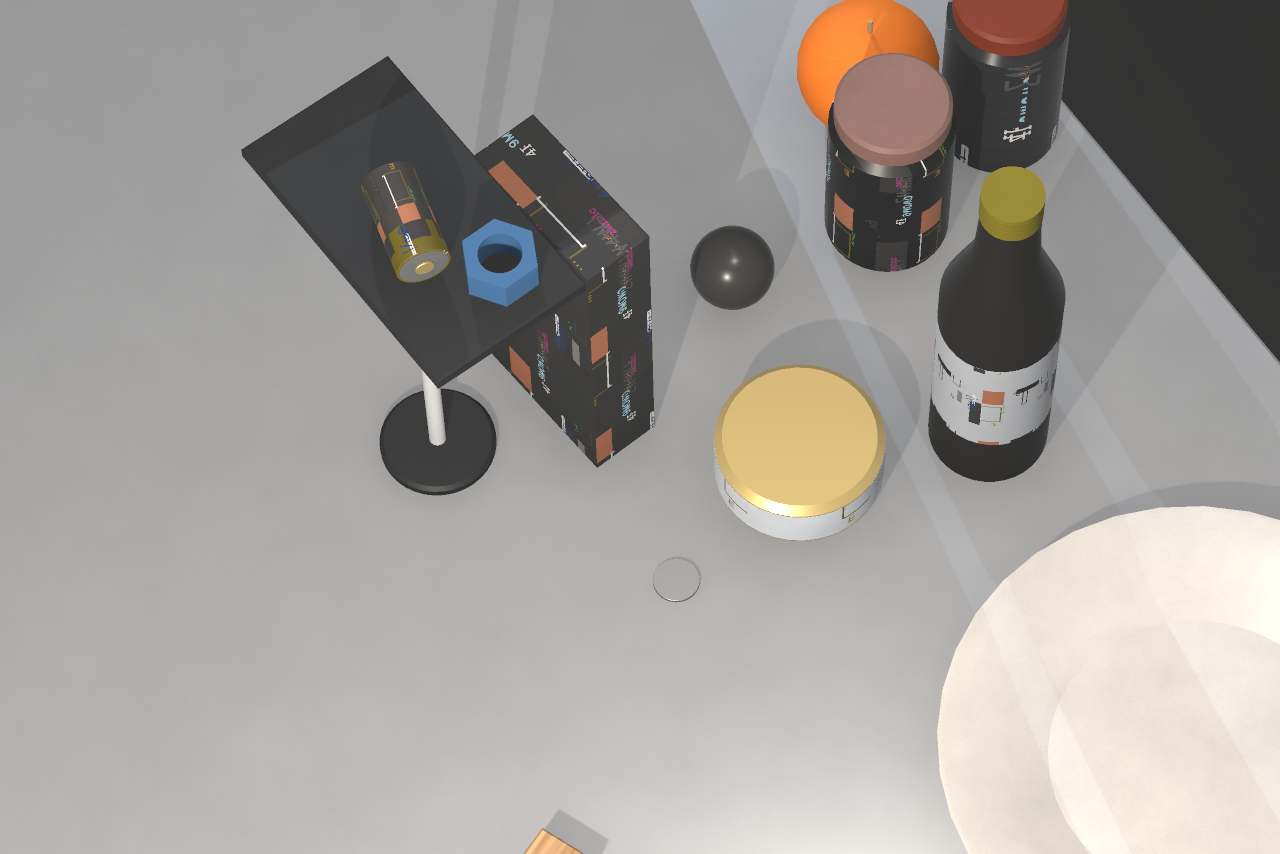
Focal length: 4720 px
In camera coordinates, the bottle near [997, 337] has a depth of 2.23 m.
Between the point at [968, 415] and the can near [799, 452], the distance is 0.09 m.
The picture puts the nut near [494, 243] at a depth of 2.15 m.
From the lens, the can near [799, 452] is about 2.32 m away.
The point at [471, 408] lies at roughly 2.37 m from the camera.
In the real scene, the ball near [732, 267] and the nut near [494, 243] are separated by 0.25 m, point to point.
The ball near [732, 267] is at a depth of 2.37 m.
